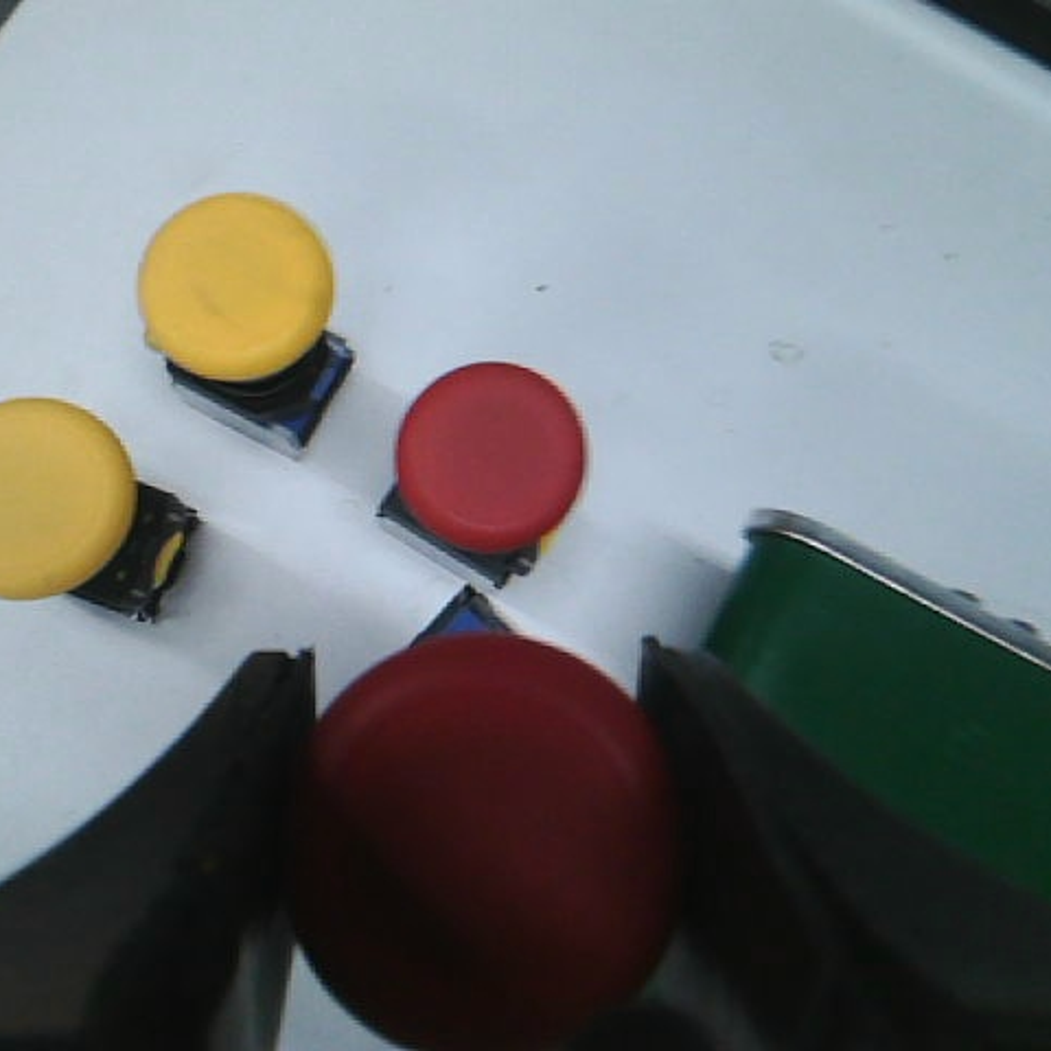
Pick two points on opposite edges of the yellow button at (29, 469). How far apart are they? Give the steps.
Physical span: about 3.7 cm
Opposite edges: (29, 399), (29, 596)
Apparent span = 596 - 399 = 197 px
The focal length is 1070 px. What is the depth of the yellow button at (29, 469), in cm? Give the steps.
Depth = focal length * physical span / apparent span = 1070 * 3.7 / 197 = 20.1 cm
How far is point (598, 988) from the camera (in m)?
0.100
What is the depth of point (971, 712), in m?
0.213
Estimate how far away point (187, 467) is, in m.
0.281
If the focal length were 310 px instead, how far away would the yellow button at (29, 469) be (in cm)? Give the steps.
Depth = focal length * physical span / apparent span = 310 * 3.7 / 197 = 5.8 cm
